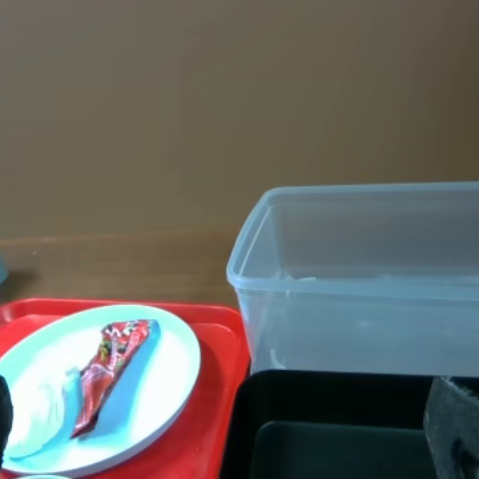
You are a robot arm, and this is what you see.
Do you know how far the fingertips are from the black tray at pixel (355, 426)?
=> About 24.2 cm.
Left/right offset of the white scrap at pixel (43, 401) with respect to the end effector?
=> Left: 14.2 cm.
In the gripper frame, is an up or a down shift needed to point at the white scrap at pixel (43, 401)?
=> Down.
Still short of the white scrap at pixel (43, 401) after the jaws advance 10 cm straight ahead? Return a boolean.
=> True
